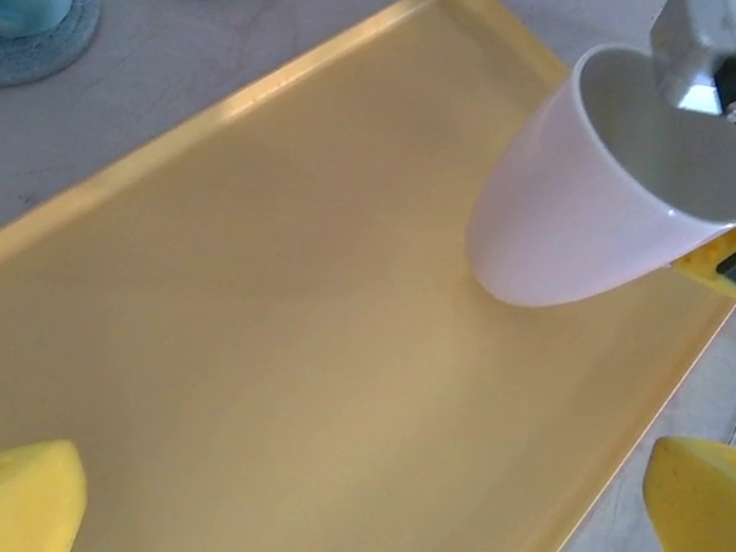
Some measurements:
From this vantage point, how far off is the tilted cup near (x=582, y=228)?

0.204 meters

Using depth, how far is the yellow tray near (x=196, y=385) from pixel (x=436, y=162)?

0.177 meters

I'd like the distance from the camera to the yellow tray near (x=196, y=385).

0.250 meters

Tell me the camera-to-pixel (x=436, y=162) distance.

0.322 meters

